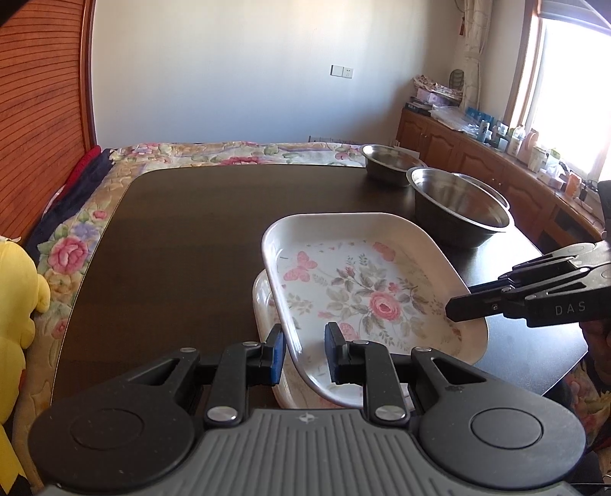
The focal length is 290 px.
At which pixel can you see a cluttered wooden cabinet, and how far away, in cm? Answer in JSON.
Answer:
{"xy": [477, 149], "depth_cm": 133.6}

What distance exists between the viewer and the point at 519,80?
1171 mm

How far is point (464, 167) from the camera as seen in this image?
1.467 m

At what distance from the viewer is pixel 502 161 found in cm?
118.2

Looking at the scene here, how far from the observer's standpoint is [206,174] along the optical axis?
40.1cm

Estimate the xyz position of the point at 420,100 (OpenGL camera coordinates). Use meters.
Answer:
(0.835, 1.260, -1.770)

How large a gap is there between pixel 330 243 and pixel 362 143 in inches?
84.30

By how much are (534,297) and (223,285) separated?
238 millimetres

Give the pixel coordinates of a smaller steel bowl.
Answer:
[390,160]

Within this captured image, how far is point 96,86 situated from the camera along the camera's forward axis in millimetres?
1231

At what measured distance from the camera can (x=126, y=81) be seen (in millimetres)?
1312

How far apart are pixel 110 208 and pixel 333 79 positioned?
1728mm

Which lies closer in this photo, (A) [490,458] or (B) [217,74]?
(A) [490,458]

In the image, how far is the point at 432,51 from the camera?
5.321 ft

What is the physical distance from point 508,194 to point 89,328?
1.634 m

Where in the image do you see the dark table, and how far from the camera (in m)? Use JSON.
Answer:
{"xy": [172, 248], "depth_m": 0.268}

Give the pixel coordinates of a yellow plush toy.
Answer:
[15,298]

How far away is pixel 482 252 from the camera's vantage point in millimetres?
353

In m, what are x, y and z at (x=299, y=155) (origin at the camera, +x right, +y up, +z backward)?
(-0.043, 0.504, -1.227)

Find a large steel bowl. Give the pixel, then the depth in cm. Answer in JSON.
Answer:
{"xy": [458, 206], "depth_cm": 40.5}

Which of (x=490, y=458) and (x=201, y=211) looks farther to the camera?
(x=201, y=211)

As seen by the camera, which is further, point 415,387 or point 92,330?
point 92,330

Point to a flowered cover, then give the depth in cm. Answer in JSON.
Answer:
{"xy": [214, 153], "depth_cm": 114.9}
